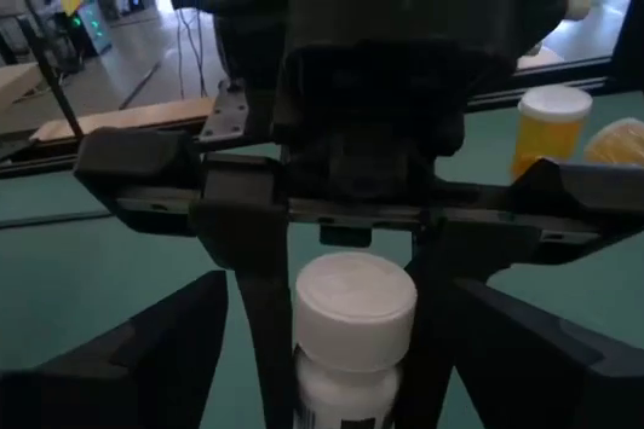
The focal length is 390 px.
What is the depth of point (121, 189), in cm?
12.4
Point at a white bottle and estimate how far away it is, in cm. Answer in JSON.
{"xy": [356, 291], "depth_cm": 9.8}
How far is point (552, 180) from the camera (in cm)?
11.8
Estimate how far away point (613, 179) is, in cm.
11.5
